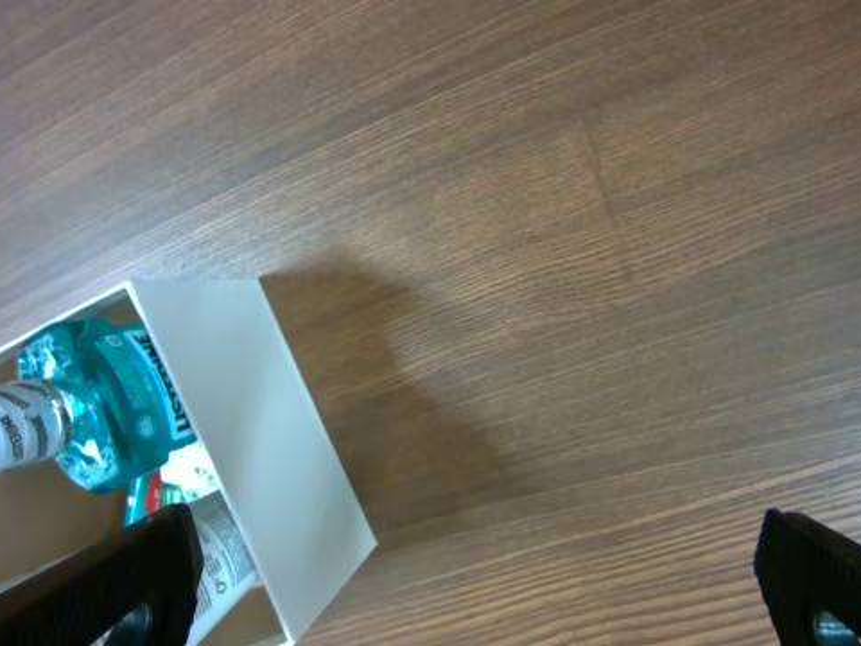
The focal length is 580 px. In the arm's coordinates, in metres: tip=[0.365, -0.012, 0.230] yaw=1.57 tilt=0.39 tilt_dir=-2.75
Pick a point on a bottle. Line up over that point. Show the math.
Bottle: pixel (90, 413)
Spot straight below the gripper: (563, 354)
Offset right in the image ≈ -0.184 m
Offset up in the image ≈ -0.012 m
Image right, in the arm's axes = (cos(yaw), sin(yaw)) = (cos(1.57), sin(1.57)) = (0.001, 1.000)
Image up, in the arm's axes = (-sin(yaw), cos(yaw)) = (-1.000, 0.001)
Move = offset right × image right + offset up × image up = -0.184 × (0.001, 1.000) + (-0.012) × (-1.000, 0.001) = (0.012, -0.184) m
Goal = tip + move = (0.365, -0.012) + (0.012, -0.184) = (0.377, -0.196) m
Distance to move = √(0.012² + (-0.184)²) = 0.184 m
Lined up before the move (within 0.02 m)? 0.184 ≥ 0.02, so no
